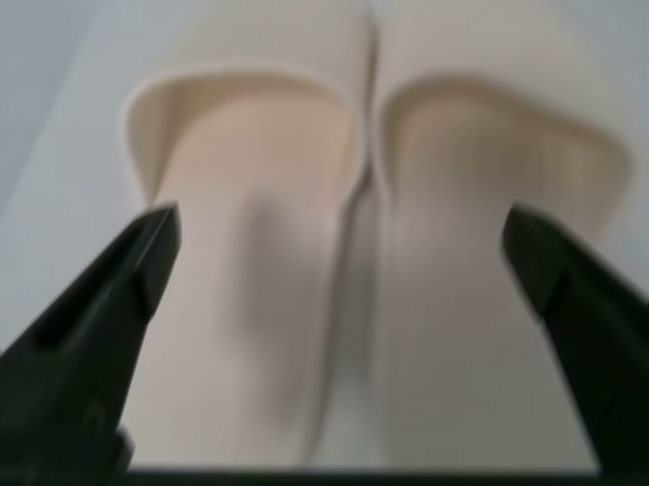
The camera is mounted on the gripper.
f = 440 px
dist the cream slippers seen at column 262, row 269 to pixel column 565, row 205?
Approximately 5.2in
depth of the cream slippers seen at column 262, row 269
Approximately 7.2in
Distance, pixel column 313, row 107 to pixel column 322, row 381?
Approximately 5.2in
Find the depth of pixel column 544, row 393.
Approximately 6.3in
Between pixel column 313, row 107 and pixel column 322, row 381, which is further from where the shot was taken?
Pixel column 313, row 107
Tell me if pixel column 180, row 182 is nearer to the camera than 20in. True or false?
True
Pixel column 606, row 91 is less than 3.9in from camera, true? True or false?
False
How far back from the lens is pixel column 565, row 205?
Approximately 7.6in
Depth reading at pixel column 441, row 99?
Approximately 8.4in
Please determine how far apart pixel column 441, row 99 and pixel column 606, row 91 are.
Approximately 3.0in
